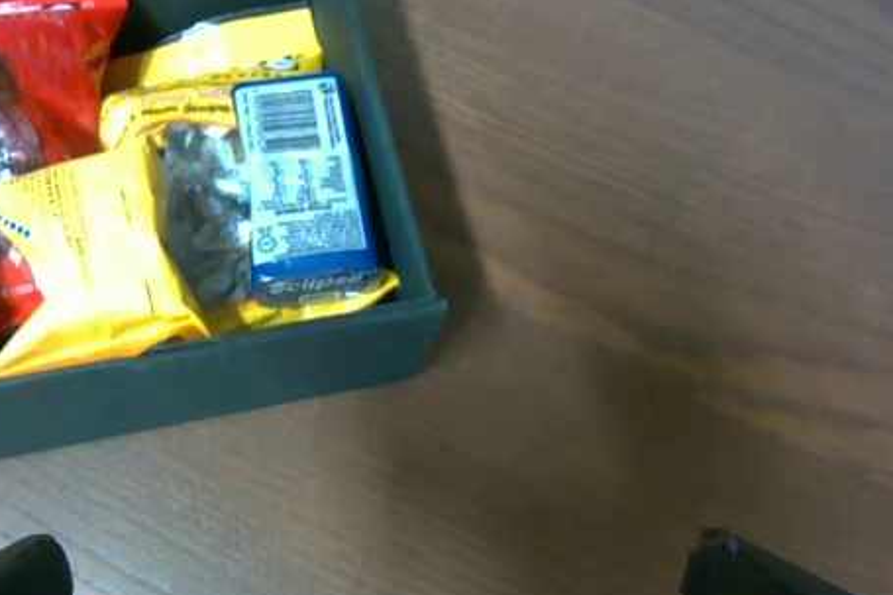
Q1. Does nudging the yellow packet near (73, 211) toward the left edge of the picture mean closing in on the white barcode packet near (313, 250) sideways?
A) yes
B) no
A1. B) no

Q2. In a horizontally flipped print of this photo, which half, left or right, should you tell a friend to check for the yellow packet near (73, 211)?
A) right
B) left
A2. A) right

